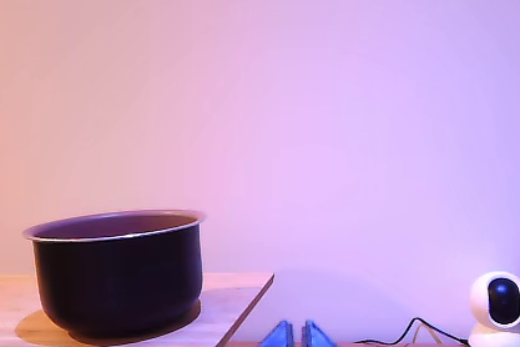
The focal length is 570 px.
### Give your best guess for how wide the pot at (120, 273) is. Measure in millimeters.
I'd estimate 160 millimeters.

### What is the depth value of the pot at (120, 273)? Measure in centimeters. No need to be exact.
Maybe 53 centimeters.

